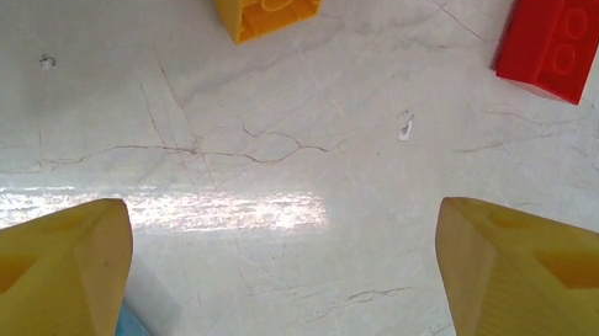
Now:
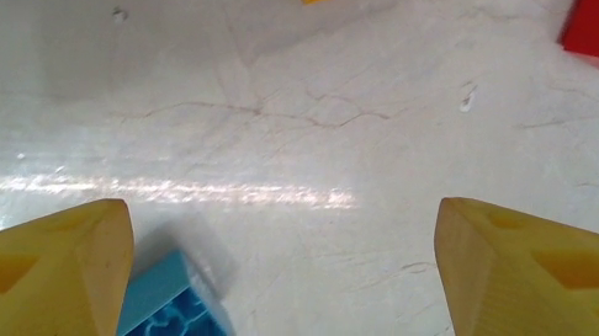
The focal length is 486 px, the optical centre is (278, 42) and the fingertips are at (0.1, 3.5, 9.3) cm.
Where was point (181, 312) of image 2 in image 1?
out of view
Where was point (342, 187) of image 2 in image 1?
[283, 222]
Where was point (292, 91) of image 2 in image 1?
[229, 129]
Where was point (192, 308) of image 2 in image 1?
out of view
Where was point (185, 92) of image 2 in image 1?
[118, 136]
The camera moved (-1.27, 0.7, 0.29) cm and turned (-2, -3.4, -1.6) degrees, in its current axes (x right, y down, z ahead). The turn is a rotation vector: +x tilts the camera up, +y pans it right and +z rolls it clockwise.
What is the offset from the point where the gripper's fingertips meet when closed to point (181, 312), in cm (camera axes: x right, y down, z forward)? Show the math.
Match in image 1: out of view, so can't triangulate
Depth: about 14.9 cm
Right of the camera = (x - centre x) * depth / focal length = (181 - 278) * 14.9 / 486 = -3.0 cm
Down from the camera = (y - centre y) * depth / focal length = (312 - 42) * 14.9 / 486 = 8.3 cm
Offset = (right, down, depth) - fingertips = (-3.0, 8.3, 14.9) - (0.1, 3.5, 9.3) = (-3.1, 4.8, 5.6) cm
Is that point where the fingertips would close? no
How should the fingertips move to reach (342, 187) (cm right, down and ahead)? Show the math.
Match in image 1: (283, 222)
Lens distortion: small
With the camera's turn undone = (283, 222) rotated by (2, 3.4, 1.6) degrees = (307, 204)
Shift in x = 307 - 342 = -35 px
Pixels from centre = 307 - 278 = 29 px
Depth = (focal length * move right - pixels from centre * move ahead) / shift = (486 * (-1.27) - 29 * 0.29) / (-35) = (-617.22 - 8.41) / (-35) = -625.63 / (-35) = 17.9 cm
Right of the camera = (x - centre x) * depth / focal length = (342 - 278) * 17.9 / 486 = 2.4 cm
Down from the camera = (y - centre y) * depth / focal length = (187 - 42) * 17.9 / 486 = 5.3 cm
Offset = (right, down, depth) - fingertips = (2.4, 5.3, 17.9) - (0.1, 3.5, 9.3) = (2.3, 1.8, 8.6) cm
Is that point where the fingertips would close? no
